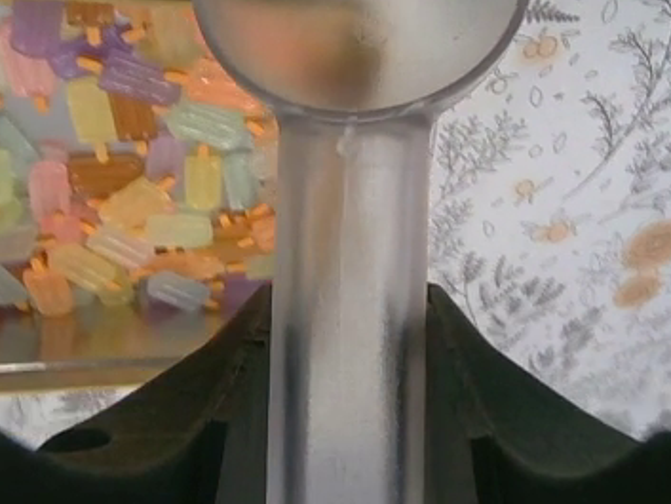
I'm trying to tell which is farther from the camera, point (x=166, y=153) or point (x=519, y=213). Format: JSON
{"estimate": "point (x=519, y=213)"}
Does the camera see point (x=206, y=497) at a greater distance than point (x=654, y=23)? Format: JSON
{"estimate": false}
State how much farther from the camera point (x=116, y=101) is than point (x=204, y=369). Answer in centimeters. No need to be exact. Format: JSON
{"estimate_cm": 16}
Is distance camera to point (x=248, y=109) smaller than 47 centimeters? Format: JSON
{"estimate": true}
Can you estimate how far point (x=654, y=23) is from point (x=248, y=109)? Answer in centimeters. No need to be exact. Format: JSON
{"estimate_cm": 16}
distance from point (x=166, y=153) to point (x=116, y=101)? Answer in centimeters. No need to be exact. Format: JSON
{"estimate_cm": 3}
